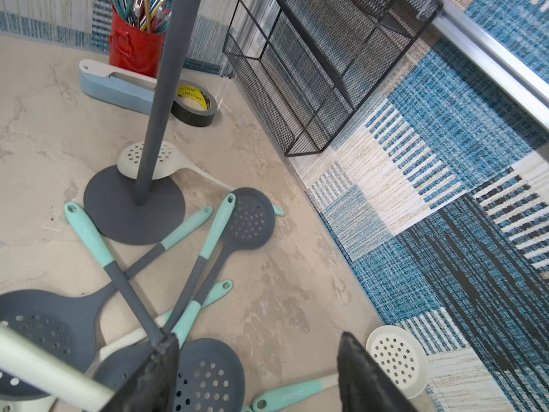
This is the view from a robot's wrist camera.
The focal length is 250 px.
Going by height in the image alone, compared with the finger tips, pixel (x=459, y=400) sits lower.
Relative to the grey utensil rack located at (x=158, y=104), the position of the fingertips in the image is lower.
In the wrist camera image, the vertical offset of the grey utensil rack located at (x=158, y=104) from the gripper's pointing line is 6.2 centimeters up.
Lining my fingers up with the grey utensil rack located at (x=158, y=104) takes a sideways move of 10.7 centimeters to the left.
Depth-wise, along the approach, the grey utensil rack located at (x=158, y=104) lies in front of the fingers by 21.4 centimeters.
